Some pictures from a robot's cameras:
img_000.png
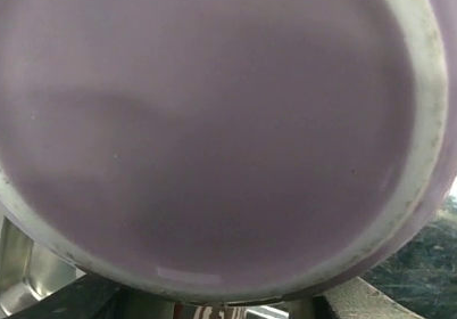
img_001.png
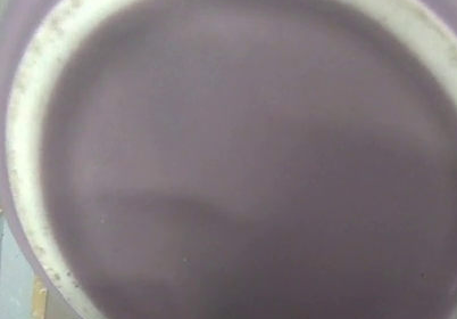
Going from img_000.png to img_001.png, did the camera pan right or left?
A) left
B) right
A

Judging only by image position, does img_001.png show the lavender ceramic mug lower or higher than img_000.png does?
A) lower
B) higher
A

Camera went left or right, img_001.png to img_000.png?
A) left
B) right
B

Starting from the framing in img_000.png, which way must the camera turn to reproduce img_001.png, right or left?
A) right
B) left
B

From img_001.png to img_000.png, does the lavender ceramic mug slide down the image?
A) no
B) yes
A

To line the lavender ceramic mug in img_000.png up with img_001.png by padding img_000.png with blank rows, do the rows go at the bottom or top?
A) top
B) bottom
A

